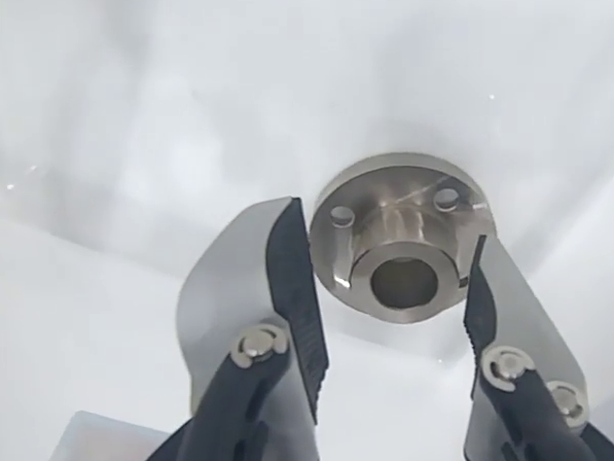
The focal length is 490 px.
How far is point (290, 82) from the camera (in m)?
0.12
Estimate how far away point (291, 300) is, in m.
0.11
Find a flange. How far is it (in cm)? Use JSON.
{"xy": [398, 226], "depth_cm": 13.4}
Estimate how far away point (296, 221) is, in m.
0.13
